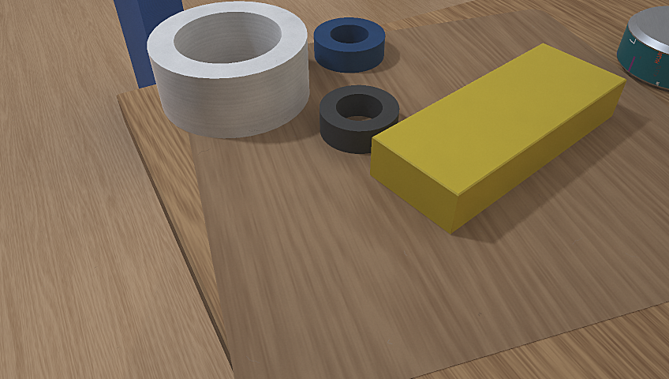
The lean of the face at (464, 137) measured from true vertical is 90 deg.
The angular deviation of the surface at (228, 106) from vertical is 0 deg.
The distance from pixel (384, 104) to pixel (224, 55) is 14.6 centimeters.
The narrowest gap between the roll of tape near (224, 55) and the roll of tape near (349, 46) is 2.0 centimeters.
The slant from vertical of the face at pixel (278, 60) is 89 deg.
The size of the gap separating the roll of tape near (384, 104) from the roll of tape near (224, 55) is 2.0 centimeters.
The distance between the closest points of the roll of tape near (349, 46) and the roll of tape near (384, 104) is 4.7 centimeters.
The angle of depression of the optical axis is 43 deg.
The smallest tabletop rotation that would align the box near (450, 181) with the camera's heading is 50 deg.
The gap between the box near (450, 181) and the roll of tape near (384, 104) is 1.4 centimeters.
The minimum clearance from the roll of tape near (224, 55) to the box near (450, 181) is 8.1 centimeters.
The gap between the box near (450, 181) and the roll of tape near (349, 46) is 9.4 centimeters.
